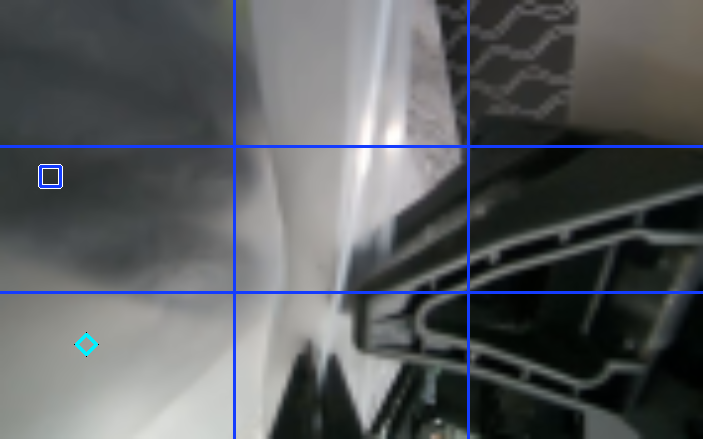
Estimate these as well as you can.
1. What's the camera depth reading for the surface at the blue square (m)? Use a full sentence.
The estimated depth of the surface at the blue square from the camera is 0.113 meters.
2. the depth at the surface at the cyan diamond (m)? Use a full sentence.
The distance from the camera to the surface at the cyan diamond is 0.128 meters.
